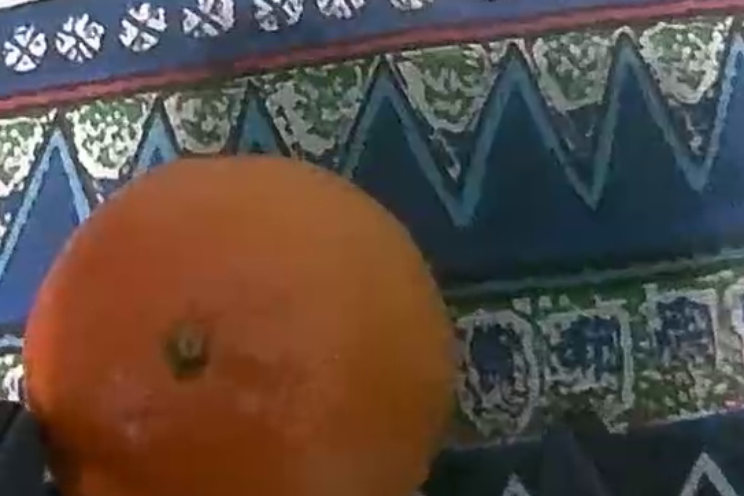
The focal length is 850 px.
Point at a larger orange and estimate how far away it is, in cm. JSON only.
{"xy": [241, 356], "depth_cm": 10.4}
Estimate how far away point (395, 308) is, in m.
0.110
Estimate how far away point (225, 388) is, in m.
0.103
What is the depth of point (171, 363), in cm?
10.4
